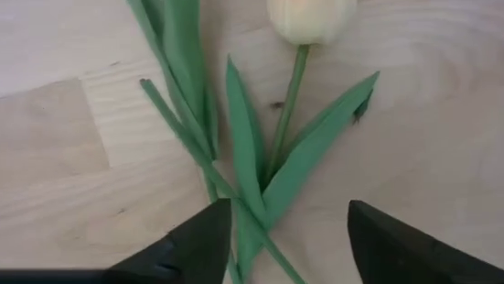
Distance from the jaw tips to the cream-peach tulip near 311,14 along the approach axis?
2.2 centimetres

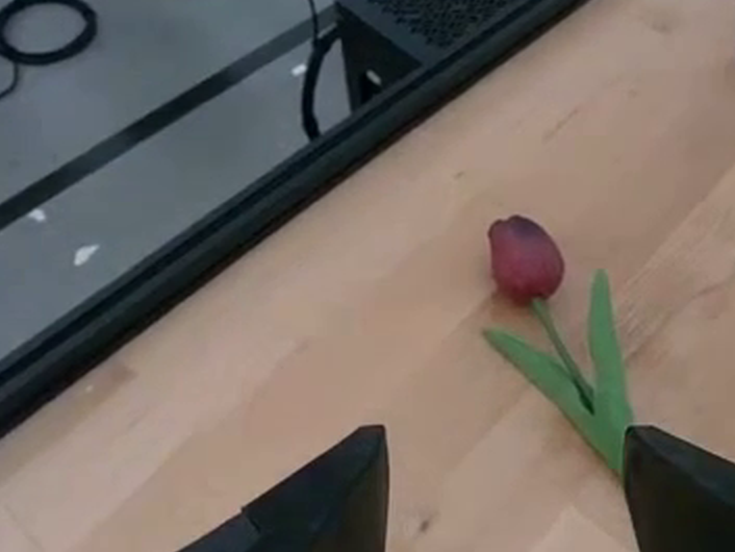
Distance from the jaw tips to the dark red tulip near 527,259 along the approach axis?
22.0 centimetres

